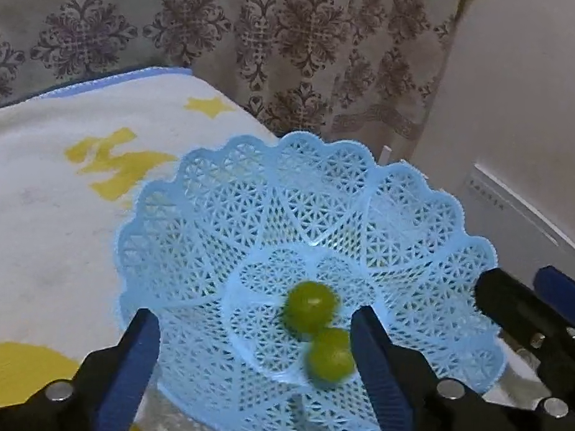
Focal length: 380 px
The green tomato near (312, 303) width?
About 0.028 m.
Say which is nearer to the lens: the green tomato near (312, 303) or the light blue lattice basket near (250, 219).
The green tomato, it seems.
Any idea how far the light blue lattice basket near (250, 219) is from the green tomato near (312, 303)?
Somewhere around 0.080 m.
